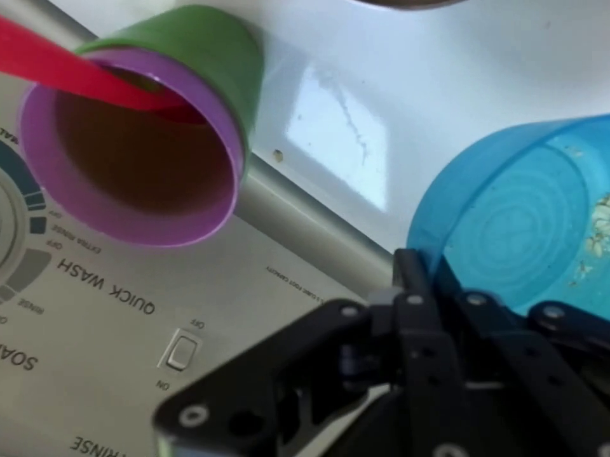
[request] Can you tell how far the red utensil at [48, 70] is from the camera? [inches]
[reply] 5.1 in.
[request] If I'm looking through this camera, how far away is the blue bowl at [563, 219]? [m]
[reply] 0.187 m.
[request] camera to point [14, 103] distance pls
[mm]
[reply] 231 mm.
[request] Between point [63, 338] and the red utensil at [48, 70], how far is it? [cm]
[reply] 13.3 cm.
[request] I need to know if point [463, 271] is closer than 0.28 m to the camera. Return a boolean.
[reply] True
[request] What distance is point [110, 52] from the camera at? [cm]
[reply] 15.1 cm.
